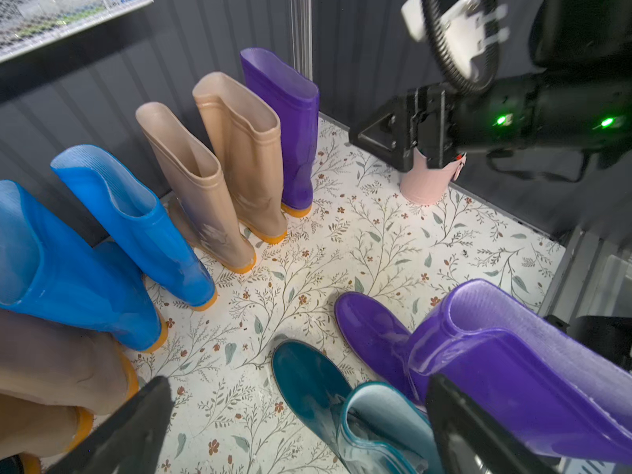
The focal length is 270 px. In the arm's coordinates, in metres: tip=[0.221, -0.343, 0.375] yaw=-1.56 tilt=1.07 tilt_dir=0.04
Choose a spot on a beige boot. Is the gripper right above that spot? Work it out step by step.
Beige boot: pixel (242, 122)
Where the gripper would land: (308, 418)
Gap right in the image ≈ -0.072 m
Gap up in the image ≈ 0.289 m
Image right, in the arm's axes = (cos(yaw), sin(yaw)) = (cos(-1.56), sin(-1.56)) = (0.011, -1.000)
Image up, in the arm's axes = (-sin(yaw), cos(yaw)) = (1.000, 0.011)
Move = gap right × image right + gap up × image up = -0.072 × (0.011, -1.000) + 0.289 × (1.000, 0.011) = (0.288, 0.075) m
New position = tip + move = (0.221, -0.343) + (0.288, 0.075) = (0.509, -0.268) m
Length of the move = √(0.288² + 0.075²) = 0.298 m
Lined up (within 0.02 m)? 0.298 ≥ 0.02, so no
